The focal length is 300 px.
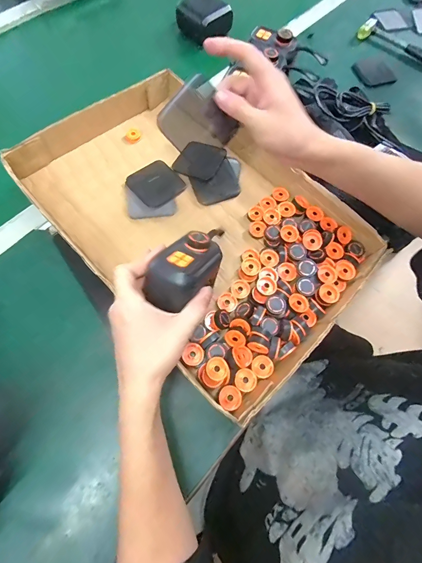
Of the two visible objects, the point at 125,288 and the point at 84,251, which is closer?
the point at 125,288

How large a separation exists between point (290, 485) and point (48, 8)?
98.0cm

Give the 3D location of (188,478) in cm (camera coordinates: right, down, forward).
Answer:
(-2.6, 22.4, 36.0)

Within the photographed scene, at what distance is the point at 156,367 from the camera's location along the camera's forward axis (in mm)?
273

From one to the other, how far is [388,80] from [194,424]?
74.5 centimetres

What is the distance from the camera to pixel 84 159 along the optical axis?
46.3cm

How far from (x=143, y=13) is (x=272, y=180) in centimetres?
59.2

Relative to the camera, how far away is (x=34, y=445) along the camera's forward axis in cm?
33.3

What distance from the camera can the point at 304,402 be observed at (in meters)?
0.433

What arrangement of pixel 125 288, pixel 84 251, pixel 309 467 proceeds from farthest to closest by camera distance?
1. pixel 84 251
2. pixel 309 467
3. pixel 125 288

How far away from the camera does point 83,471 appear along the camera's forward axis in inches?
13.77

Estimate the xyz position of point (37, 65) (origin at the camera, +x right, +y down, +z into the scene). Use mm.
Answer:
(-433, -539, 690)

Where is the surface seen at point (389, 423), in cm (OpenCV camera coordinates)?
(16.8, 13.2, 29.9)

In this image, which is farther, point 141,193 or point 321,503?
point 141,193

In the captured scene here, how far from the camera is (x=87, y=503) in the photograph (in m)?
0.338

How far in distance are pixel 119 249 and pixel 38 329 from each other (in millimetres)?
147

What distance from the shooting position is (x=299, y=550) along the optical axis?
286 mm

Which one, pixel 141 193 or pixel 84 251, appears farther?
pixel 141 193

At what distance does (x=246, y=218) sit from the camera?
1.502ft

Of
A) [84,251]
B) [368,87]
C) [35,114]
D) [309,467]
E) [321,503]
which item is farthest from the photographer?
[35,114]

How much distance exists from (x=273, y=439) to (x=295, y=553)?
0.492ft

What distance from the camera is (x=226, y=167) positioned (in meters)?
0.463

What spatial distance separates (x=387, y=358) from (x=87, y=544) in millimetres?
404
